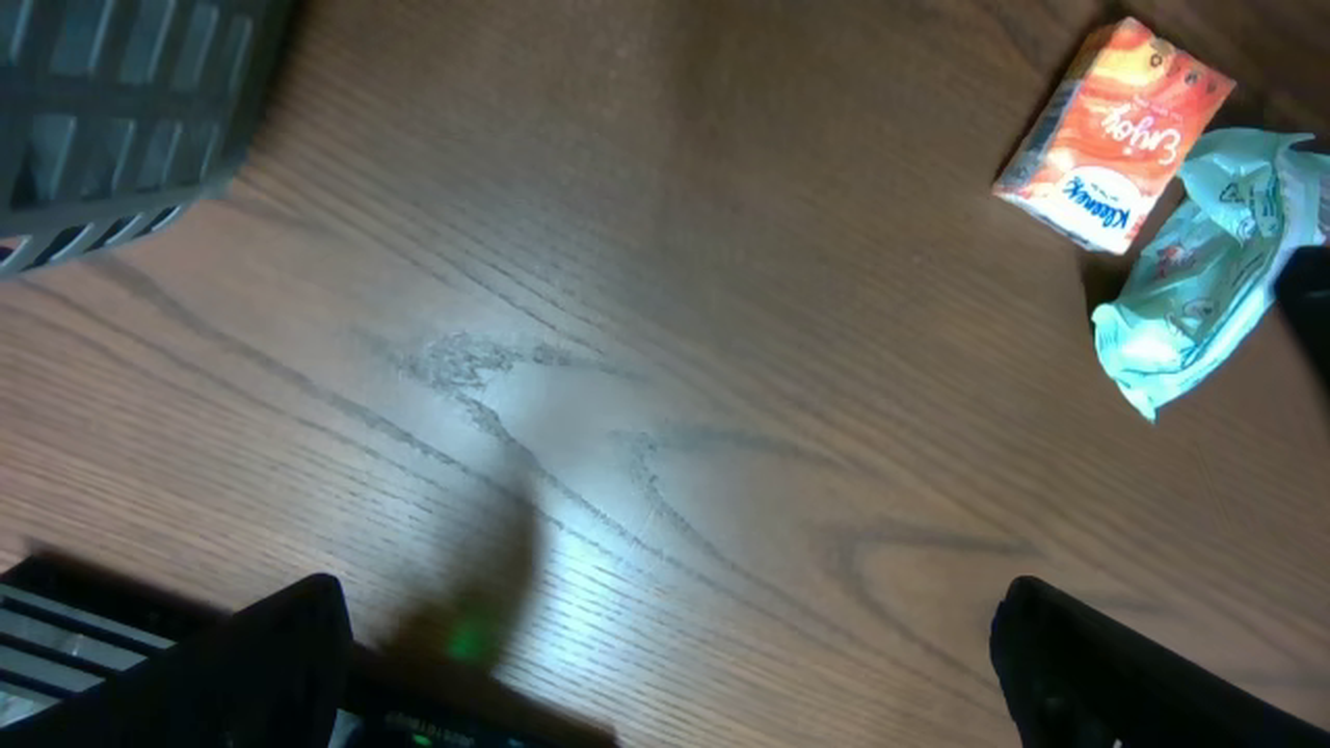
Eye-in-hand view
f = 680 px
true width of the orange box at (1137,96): 5.4 centimetres.
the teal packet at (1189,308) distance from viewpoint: 27.3 centimetres.
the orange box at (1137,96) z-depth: 25.2 centimetres.
